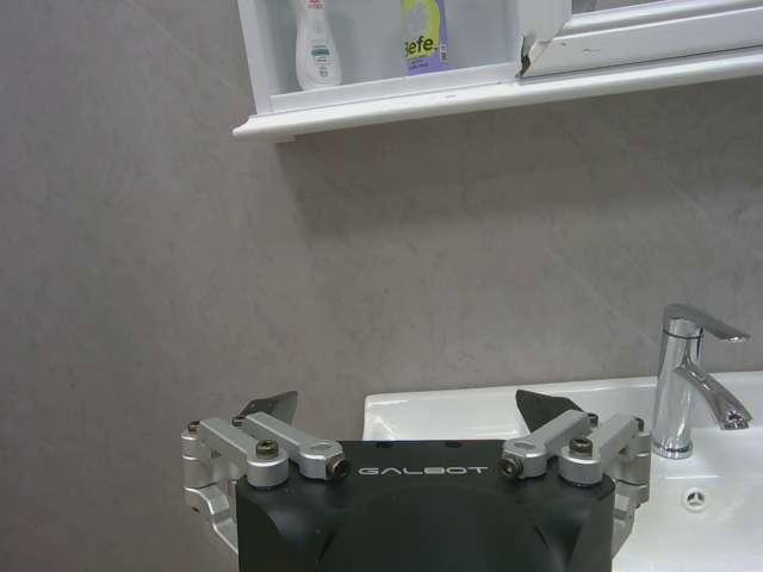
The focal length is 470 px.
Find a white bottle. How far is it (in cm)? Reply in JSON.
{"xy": [318, 70], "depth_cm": 50.2}
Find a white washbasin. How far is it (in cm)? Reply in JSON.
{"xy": [708, 533], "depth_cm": 53.9}
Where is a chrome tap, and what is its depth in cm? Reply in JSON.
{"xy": [684, 322], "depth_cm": 51.9}
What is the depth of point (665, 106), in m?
0.55
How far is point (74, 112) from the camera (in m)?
0.62
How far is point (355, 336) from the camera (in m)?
0.67
